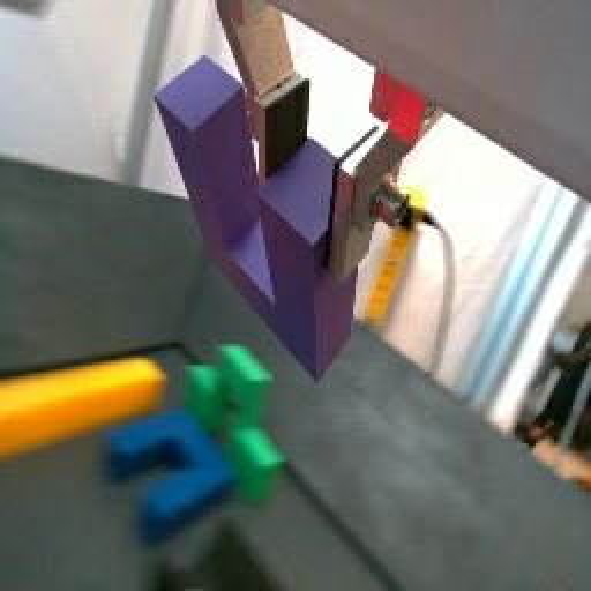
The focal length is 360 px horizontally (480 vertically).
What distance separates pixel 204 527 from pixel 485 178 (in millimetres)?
534

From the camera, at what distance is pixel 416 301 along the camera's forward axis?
2.026ft

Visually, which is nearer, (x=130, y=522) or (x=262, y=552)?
(x=130, y=522)

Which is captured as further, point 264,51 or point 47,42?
point 47,42

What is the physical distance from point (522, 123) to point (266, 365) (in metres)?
0.520

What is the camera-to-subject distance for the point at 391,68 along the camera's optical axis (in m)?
0.077

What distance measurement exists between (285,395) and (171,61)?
25.91 inches

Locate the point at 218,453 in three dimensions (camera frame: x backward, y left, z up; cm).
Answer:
(-41.9, 8.2, -13.6)

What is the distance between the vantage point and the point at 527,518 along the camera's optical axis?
0.419 m

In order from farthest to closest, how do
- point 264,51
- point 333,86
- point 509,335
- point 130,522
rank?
1. point 333,86
2. point 509,335
3. point 130,522
4. point 264,51

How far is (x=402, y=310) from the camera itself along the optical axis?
0.628m

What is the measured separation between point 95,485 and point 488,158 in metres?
0.614

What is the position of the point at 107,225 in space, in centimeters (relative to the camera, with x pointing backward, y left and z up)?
(-54.1, 27.3, 8.2)

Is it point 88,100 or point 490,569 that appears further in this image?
point 88,100

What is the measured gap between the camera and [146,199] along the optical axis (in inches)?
23.85

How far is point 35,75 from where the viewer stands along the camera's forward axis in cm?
73.0

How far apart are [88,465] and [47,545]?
0.255ft

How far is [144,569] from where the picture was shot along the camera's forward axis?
319mm

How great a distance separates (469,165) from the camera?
22.17 inches

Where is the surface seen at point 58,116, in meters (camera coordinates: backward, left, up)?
(-0.782, 0.502, 0.298)

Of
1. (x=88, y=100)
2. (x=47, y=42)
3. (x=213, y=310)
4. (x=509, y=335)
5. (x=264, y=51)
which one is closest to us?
(x=264, y=51)

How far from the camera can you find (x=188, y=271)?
0.659 m

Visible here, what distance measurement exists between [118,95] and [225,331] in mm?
552
